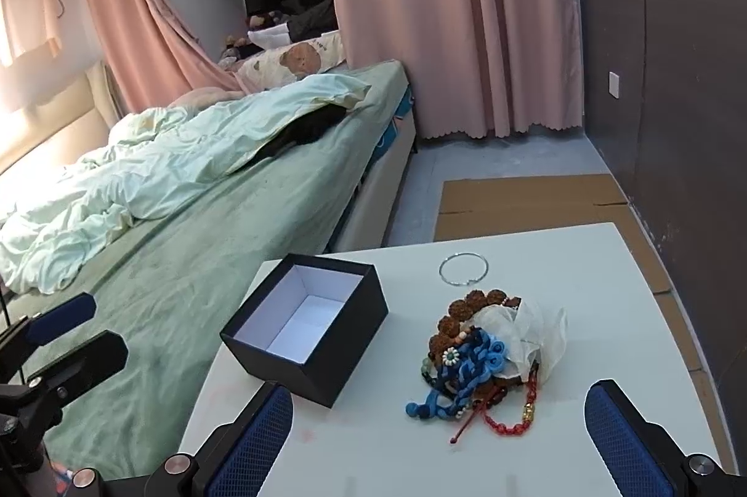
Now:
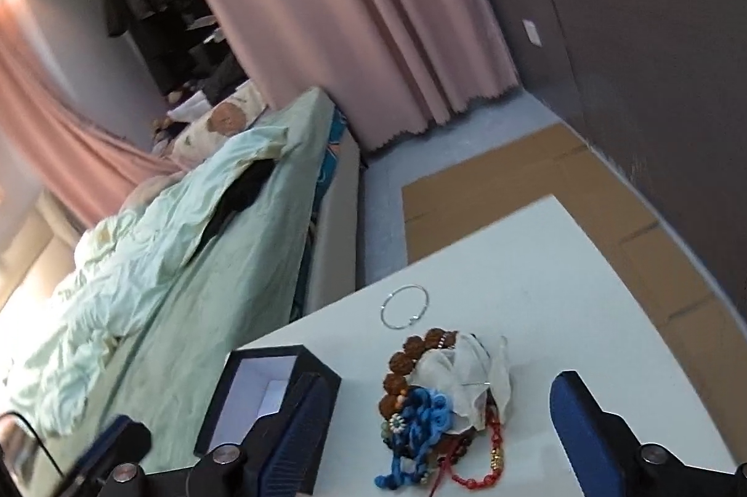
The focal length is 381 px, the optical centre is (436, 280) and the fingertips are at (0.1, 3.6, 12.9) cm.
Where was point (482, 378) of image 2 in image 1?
[537, 340]
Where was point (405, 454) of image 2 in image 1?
[442, 391]
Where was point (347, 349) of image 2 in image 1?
[401, 288]
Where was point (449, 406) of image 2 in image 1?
[505, 353]
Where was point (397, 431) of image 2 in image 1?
[448, 363]
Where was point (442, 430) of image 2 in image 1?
[493, 371]
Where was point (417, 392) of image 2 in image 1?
[480, 332]
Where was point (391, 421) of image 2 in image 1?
[444, 354]
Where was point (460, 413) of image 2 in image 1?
[514, 360]
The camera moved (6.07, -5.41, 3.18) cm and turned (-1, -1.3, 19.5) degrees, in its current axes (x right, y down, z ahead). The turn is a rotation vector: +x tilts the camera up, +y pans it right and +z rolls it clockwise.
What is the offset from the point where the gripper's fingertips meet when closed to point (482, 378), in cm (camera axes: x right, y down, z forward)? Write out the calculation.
Match in image 1: (537, 340)
Lens distortion: small
Without the rotation = (537, 340) rotated by (1, 1.3, -19.5) degrees = (559, 295)
Parallax in y = 295 − 378 = -83 px
Pixels from centre = 295 − 280 = 15 px
Depth = (focal length × move down − pixels from centre × move ahead) ÷ parallax = (381 × (-5.41) − 15 × 3.18) ÷ (-83) = (-2061.21 − 47.7) ÷ (-83) = -2108.91 ÷ (-83) = 25.4 cm
Right of the camera ≈ 3.2 cm
Down from the camera ≈ 6.8 cm
From the fingertips = (right, down, depth) − fingertips = (3.2, 6.8, 25.4) − (0.1, 3.6, 12.9) = (3.1, 3.2, 12.5) cm
Between the fingers? no
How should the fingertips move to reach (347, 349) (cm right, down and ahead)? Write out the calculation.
Match in image 1: (401, 288)
Lens distortion: small
Without the rotation = (401, 288) rotated by (1, 1.3, -19.5) degrees = (413, 291)
Parallax in x = 413 − 347 = 66 px
Pixels from centre = 413 − 436 = -23 px
Depth = (focal length × move right − pixels from centre × move ahead) ÷ parallax = (381 × 6.07 − (-23) × 3.18) ÷ 66 = (2312.67 − (-73.14)) ÷ 66 = 2385.81 ÷ 66 = 36.1 cm
Right of the camera ≈ -8.7 cm
Down from the camera ≈ 6.8 cm
From the fingertips = (right, down, depth) − fingertips = (-8.7, 6.8, 36.1) − (0.1, 3.6, 12.9) = (-8.8, 3.2, 23.2) cm
Between the fingers? no
